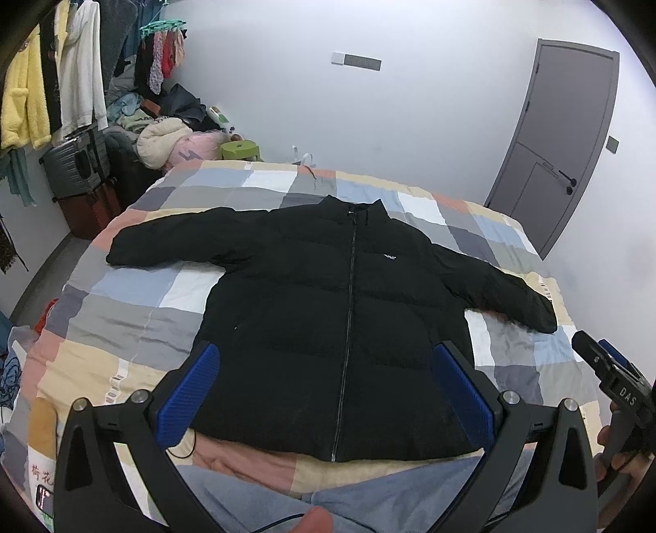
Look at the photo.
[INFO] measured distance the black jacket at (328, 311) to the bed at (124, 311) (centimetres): 47.4
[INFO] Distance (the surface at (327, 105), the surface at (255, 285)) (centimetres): 159.7
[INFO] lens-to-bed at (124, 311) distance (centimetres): 43.9
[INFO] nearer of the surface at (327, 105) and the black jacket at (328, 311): black jacket at (328, 311)
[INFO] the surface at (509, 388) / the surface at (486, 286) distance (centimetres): 27.1
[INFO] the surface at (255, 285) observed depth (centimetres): 50.1
